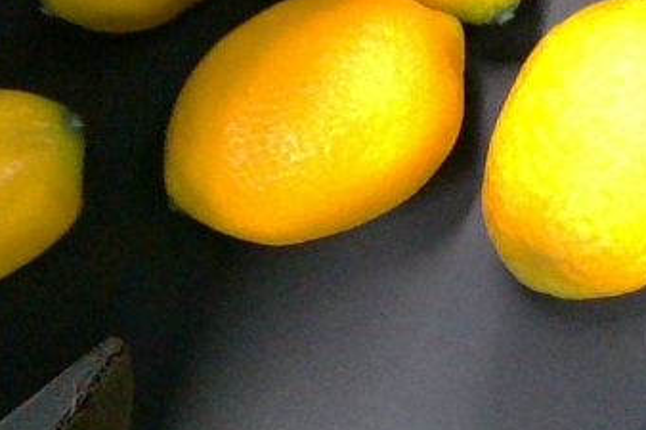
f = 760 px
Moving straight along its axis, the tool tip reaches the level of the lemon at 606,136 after 0.076m.
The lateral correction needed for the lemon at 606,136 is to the right.
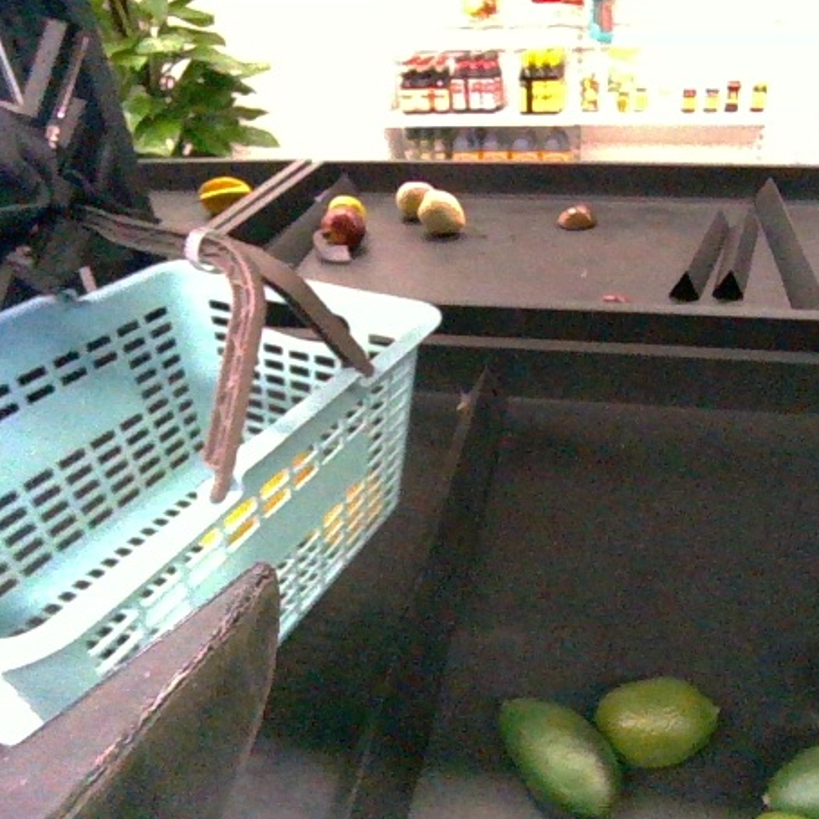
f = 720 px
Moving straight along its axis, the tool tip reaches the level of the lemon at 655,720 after 0.242m.
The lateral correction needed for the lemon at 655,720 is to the right.
